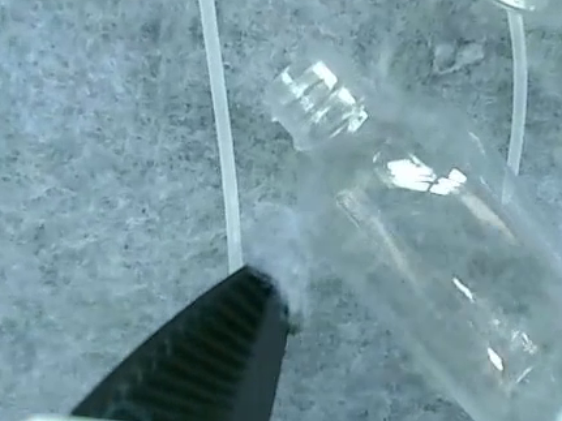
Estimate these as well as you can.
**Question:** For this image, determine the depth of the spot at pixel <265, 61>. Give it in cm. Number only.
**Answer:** 13.3

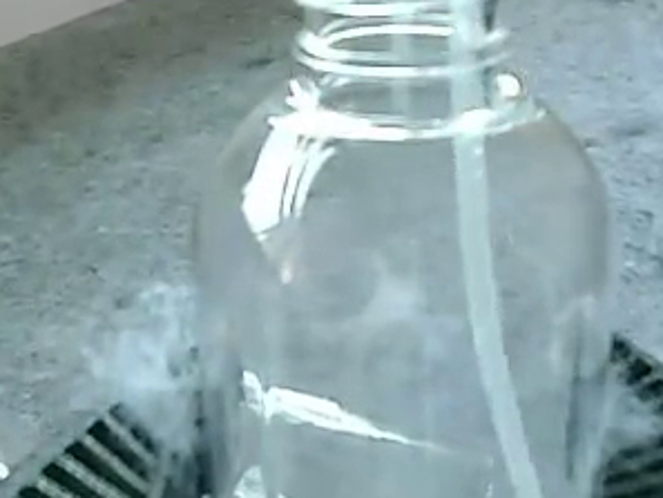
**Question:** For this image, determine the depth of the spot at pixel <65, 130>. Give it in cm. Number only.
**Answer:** 46.8

